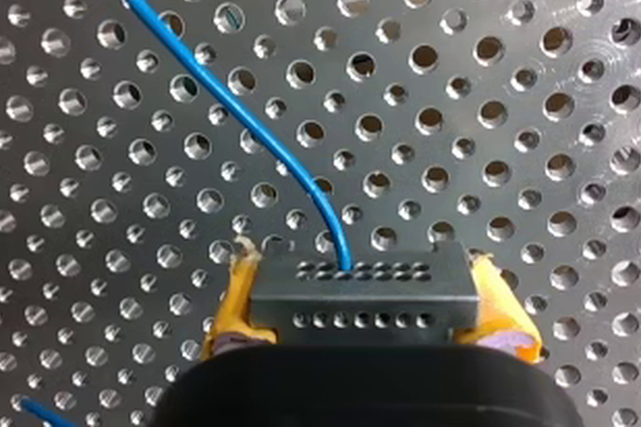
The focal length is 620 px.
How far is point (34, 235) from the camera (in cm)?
23.5
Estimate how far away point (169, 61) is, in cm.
20.6
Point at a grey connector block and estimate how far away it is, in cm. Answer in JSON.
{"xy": [401, 301], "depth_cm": 11.1}
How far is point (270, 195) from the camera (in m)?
0.22
